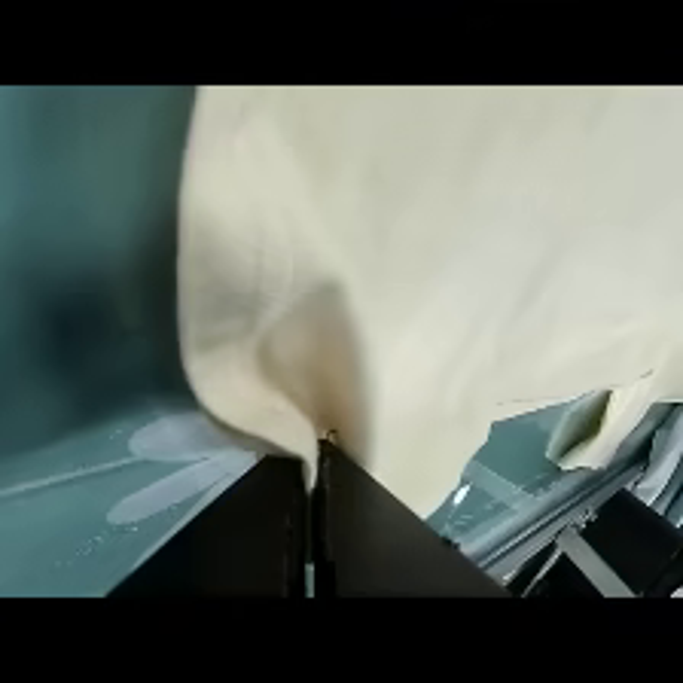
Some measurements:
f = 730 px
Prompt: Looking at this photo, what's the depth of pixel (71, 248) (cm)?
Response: 12.2

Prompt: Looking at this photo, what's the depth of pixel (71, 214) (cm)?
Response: 11.8

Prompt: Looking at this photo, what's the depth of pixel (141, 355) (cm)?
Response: 14.8

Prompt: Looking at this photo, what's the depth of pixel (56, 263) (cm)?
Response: 12.1

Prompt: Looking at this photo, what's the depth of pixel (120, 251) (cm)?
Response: 12.9

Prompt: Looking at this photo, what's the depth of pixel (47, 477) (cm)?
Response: 15.0

